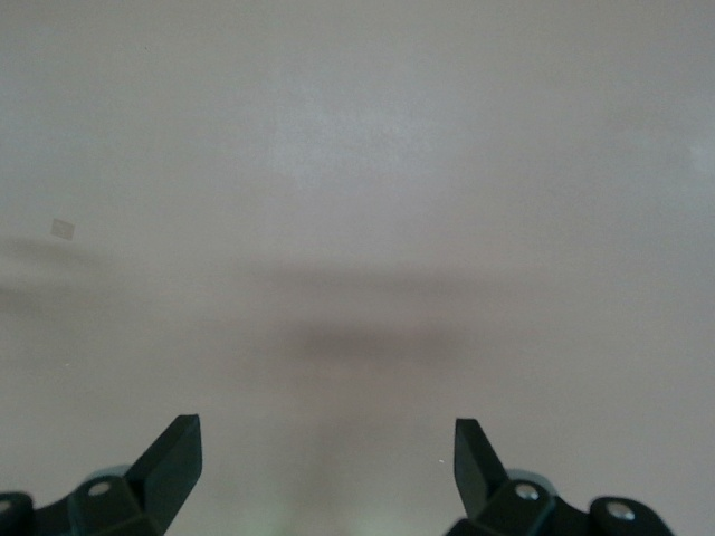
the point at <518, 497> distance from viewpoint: 10.2 cm
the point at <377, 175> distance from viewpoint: 56.9 cm
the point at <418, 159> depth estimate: 56.6 cm
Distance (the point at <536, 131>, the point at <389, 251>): 24.8 cm
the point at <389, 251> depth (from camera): 58.6 cm
